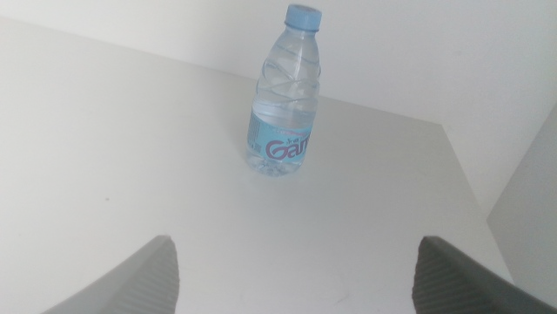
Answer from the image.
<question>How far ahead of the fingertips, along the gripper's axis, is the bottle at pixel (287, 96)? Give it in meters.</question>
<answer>0.271 m</answer>
